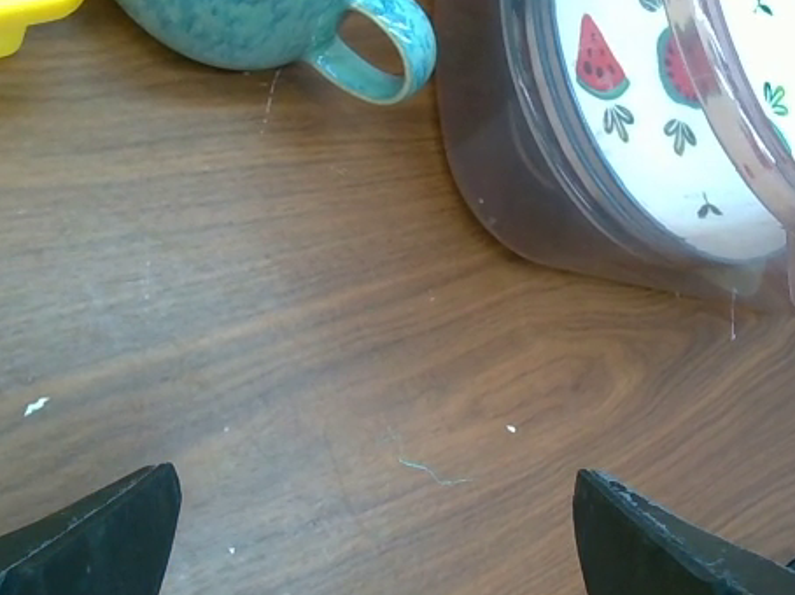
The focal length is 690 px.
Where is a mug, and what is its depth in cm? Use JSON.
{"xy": [233, 9], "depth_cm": 22.3}
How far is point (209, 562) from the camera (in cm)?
25.9
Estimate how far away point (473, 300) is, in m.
0.339
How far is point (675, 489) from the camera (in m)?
0.413
